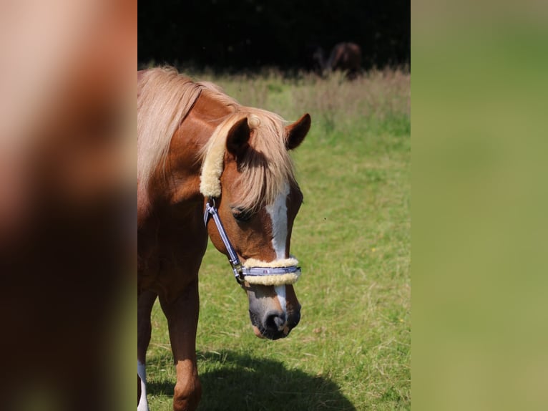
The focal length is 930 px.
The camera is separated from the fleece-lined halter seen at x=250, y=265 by 232.8cm.
